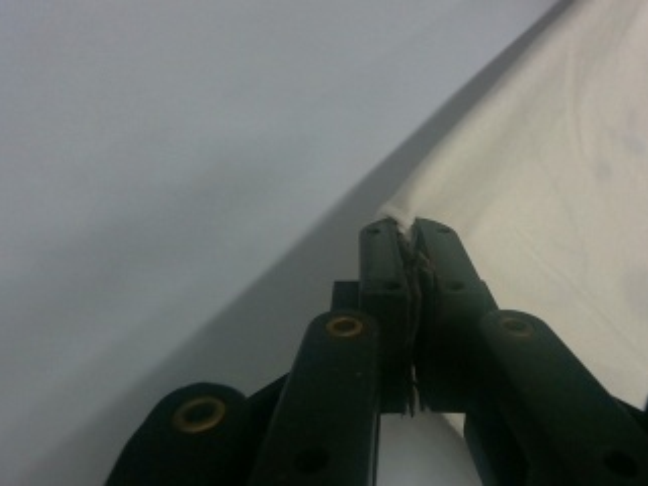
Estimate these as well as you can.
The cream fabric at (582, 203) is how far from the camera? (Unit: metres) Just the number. 0.171
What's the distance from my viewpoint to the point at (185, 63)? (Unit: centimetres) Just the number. 16.8
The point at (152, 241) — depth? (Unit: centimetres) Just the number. 13.8
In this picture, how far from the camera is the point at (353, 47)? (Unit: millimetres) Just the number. 187
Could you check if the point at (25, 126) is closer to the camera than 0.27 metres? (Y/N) Y
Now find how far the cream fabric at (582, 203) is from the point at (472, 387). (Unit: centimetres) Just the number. 13.4
